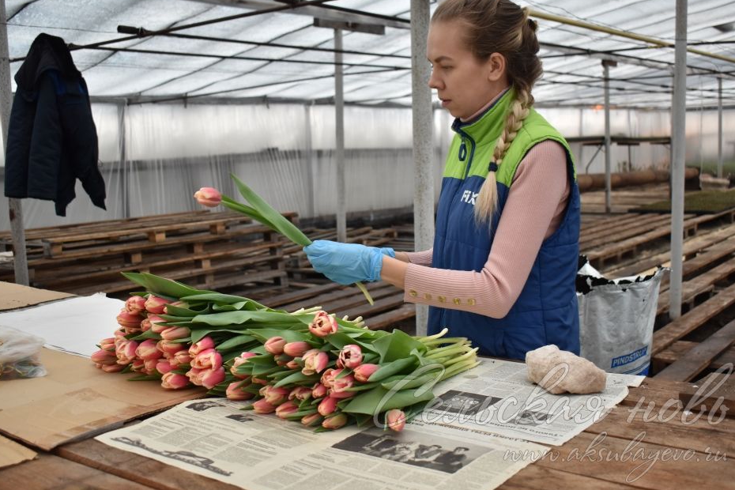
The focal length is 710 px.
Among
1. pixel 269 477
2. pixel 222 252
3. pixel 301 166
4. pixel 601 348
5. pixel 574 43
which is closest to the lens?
pixel 269 477

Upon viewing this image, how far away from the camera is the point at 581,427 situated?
1402mm

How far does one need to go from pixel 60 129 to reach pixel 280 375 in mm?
4481

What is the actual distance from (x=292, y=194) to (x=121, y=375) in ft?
38.3

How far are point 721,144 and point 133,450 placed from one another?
1238 cm

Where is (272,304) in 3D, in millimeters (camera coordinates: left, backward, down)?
(850, -6361, 533)

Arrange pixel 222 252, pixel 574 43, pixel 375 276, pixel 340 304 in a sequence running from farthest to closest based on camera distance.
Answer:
pixel 574 43, pixel 222 252, pixel 340 304, pixel 375 276

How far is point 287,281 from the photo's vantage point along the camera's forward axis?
815cm

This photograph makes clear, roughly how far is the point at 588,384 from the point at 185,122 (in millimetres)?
10914

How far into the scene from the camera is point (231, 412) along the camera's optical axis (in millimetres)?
1576

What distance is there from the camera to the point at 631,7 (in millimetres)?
9053

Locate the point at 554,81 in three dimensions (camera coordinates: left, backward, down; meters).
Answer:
(-3.86, -14.68, -3.39)

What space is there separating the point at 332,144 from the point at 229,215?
6120 millimetres

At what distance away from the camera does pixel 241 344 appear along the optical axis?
1.70 m

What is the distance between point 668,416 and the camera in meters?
1.44

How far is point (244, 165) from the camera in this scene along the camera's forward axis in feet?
41.6

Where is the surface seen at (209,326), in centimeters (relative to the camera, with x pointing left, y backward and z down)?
(38, -172, 20)

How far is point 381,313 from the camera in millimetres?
6147

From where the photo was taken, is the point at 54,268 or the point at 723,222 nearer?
the point at 54,268

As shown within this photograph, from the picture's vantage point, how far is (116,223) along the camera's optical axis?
8196 mm

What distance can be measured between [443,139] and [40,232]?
429 inches

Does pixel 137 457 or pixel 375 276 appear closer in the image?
pixel 137 457

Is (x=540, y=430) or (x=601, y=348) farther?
(x=601, y=348)
